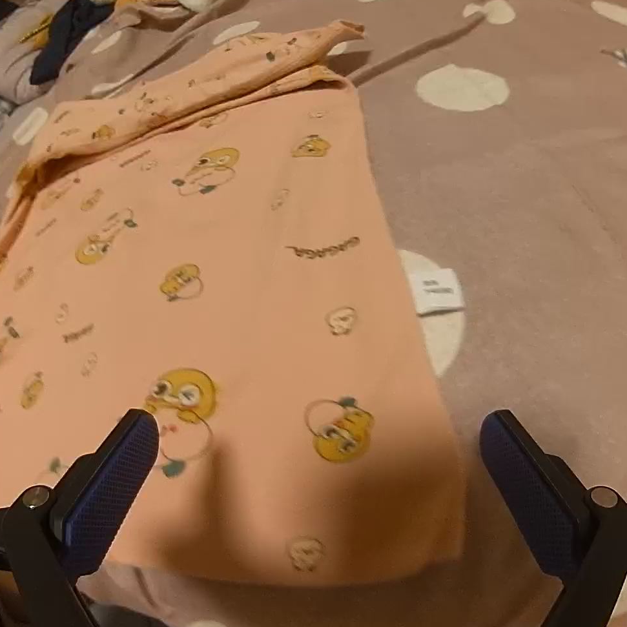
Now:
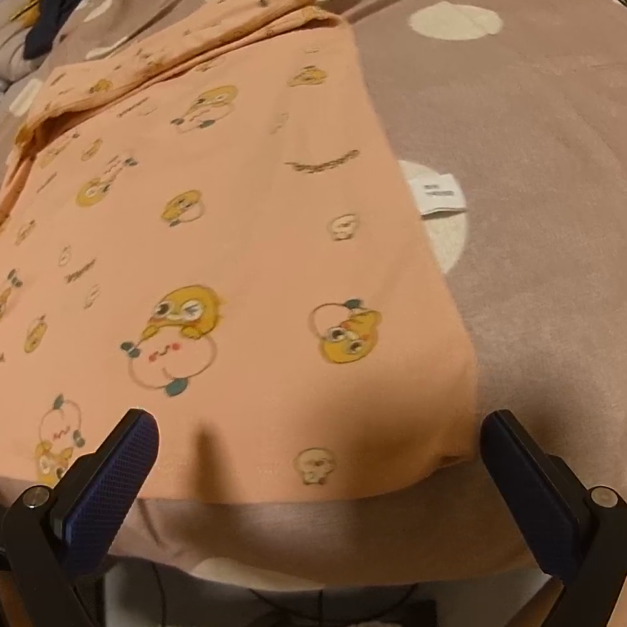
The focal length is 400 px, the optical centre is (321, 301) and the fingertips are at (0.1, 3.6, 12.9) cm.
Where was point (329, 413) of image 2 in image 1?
[321, 503]
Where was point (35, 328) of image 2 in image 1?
[31, 384]
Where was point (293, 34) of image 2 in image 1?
[299, 95]
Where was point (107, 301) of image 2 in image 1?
[104, 372]
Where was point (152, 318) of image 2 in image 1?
[150, 396]
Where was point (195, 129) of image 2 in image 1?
[196, 193]
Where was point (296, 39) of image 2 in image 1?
[301, 100]
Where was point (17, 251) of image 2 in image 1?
[15, 298]
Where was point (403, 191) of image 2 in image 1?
[402, 286]
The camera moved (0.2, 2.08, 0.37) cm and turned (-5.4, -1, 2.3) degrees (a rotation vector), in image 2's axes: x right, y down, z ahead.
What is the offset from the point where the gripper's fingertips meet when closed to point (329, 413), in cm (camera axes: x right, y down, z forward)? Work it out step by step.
Same point in image 1: (321, 503)
Lens distortion: too large to triangulate
Depth ≈ 12.2 cm
Right of the camera = (x − centre x) × depth / focal length = (329 − 321) × 12.2 / 400 = 0.2 cm
Down from the camera = (y − centre y) × depth / focal length = (413 − 301) × 12.2 / 400 = 3.4 cm
Offset = (right, down, depth) − fingertips = (0.2, 3.4, 12.2) − (0.1, 3.6, 12.9) = (0.1, -0.2, -0.7) cm
Between the fingers? yes
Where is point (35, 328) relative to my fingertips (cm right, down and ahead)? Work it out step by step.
Same point in image 1: (31, 384)
Lens distortion: too large to triangulate
Depth ≈ 18.2 cm
Right of the camera ≈ -16.1 cm
Down from the camera ≈ 1.6 cm
Offset = (right, down, depth) − fingertips = (-16.1, 1.6, 18.2) − (0.1, 3.6, 12.9) = (-16.2, -2.0, 5.3) cm
Between the fingers? no
